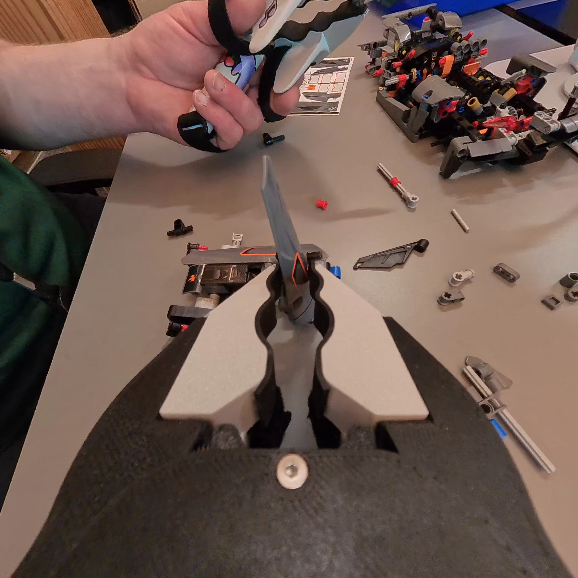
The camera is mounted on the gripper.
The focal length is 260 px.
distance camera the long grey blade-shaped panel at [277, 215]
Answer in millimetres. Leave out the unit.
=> 111
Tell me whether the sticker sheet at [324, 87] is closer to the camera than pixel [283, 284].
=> no
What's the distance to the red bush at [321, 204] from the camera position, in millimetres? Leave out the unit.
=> 238
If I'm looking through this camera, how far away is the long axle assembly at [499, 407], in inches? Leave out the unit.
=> 5.3
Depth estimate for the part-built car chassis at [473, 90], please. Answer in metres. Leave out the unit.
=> 0.251
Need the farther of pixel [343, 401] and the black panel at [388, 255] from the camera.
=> black panel at [388, 255]
